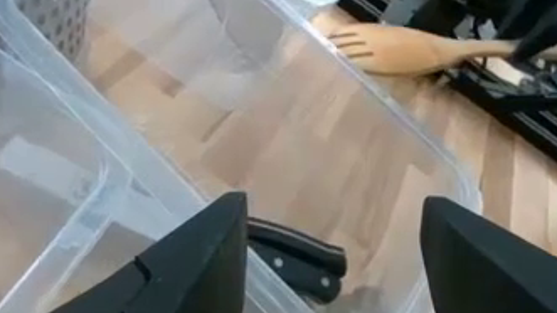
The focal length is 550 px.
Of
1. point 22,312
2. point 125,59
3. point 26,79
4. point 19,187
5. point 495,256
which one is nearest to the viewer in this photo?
point 495,256

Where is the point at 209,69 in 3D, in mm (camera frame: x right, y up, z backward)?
(-67, 85, -531)

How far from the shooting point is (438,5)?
69.2cm

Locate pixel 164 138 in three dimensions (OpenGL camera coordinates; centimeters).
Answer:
(-9.4, 1.5, -45.0)

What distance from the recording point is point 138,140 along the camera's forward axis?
239 mm

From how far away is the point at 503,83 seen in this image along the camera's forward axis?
78.0 cm

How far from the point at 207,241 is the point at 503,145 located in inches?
27.80

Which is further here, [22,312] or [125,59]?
[125,59]

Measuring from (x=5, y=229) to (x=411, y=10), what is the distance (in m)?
0.611

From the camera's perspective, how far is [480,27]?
0.718m

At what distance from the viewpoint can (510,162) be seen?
69.4cm

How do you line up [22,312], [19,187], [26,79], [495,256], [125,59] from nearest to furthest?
[495,256] → [22,312] → [26,79] → [19,187] → [125,59]

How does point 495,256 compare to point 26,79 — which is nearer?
point 495,256

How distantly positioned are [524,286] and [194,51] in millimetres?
480

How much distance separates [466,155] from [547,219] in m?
0.122

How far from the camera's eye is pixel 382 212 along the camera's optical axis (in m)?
0.518

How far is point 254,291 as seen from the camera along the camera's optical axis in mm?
217

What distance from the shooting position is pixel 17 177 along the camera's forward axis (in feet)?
1.204

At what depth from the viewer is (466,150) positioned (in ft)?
2.173

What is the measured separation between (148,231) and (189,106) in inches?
10.70

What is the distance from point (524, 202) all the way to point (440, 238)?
61.8cm

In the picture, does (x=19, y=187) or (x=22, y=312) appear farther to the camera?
(x=19, y=187)

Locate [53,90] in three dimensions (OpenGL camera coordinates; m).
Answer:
(-0.098, 0.029, -0.238)
